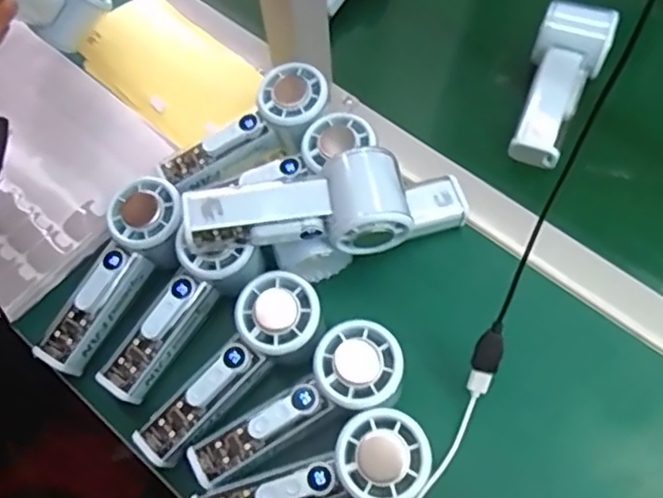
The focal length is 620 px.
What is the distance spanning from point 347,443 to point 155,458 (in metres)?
0.131

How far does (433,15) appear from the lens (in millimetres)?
843

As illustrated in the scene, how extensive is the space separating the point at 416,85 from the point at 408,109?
1.81 inches

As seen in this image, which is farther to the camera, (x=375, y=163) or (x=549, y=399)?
(x=549, y=399)

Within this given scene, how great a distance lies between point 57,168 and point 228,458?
1.009 ft

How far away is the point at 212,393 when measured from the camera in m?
0.412

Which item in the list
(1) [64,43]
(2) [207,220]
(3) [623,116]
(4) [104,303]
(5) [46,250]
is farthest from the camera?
(3) [623,116]

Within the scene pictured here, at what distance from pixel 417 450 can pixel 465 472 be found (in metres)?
0.243

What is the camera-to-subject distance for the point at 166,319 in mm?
433

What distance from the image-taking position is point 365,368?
395mm

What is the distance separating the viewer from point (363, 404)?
38.9 centimetres

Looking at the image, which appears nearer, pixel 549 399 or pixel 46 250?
pixel 46 250

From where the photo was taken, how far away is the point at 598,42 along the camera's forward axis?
519 millimetres

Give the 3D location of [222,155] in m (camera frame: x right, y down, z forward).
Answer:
(-0.088, -0.076, 0.496)

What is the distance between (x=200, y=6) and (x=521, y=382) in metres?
0.986

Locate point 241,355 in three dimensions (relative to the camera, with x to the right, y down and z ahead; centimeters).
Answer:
(-6.1, 7.2, 41.7)

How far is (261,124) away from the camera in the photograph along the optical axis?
0.493 metres

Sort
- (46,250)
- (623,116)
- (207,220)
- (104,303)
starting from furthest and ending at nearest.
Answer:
(623,116), (46,250), (104,303), (207,220)

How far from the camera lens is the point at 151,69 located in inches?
23.40

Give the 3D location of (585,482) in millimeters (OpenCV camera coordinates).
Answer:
(220, 202, 533)

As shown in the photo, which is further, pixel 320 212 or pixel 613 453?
pixel 613 453

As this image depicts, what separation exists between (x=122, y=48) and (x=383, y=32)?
0.422 m

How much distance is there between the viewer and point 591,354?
54.4 centimetres
